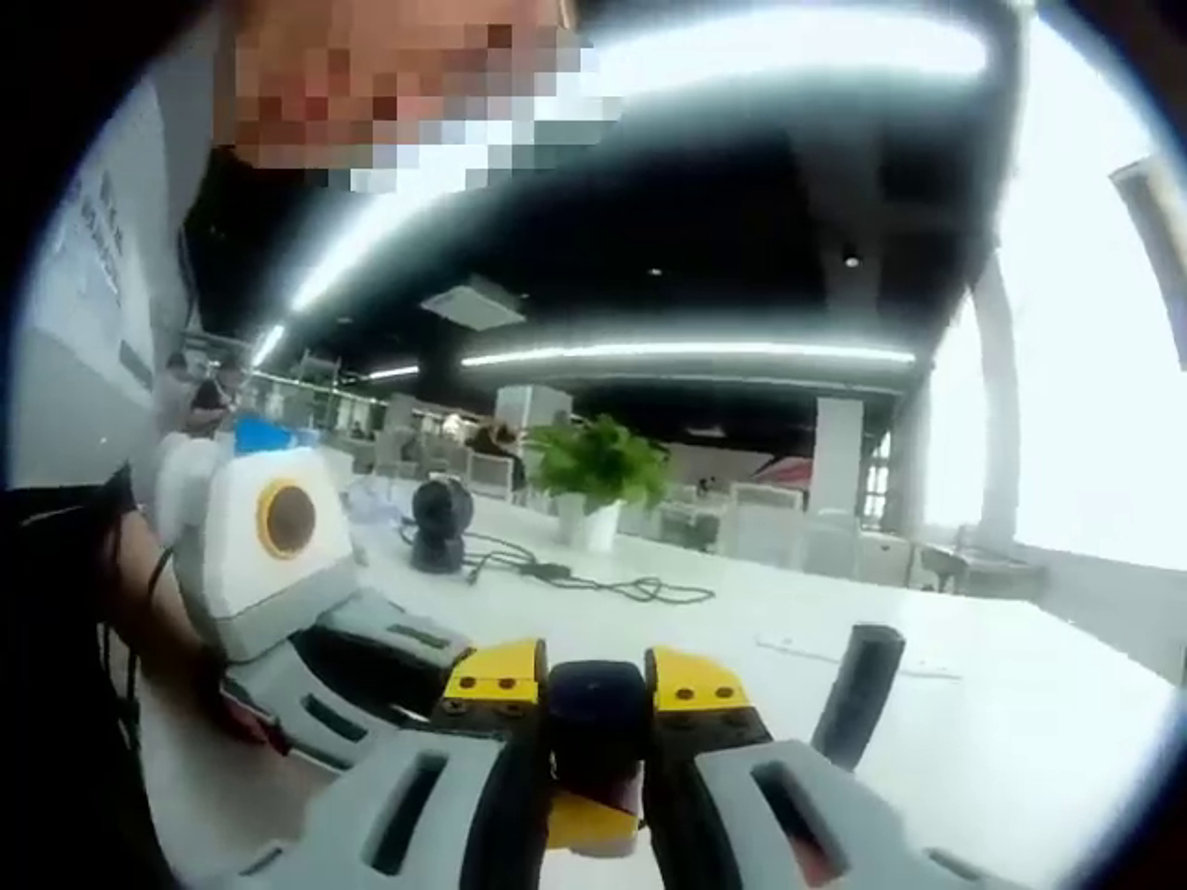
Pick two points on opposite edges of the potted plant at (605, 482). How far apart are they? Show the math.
Actual size ~ 26.8 cm
Opposite edges: (550, 493), (665, 471)
Size in the image = sqrt((665 - 550)**2 + (493 - 471)**2) = 117 px
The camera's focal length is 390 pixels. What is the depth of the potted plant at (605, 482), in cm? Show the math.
Depth = focal length * actual size / size in the image = 390 * 26.8 / 117 = 89.3 cm
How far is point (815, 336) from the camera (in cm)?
335.3
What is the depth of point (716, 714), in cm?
6.8
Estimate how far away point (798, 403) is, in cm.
468.9
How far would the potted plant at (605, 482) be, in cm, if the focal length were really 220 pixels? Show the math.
Depth = focal length * actual size / size in the image = 220 * 26.8 / 117 = 50.4 cm
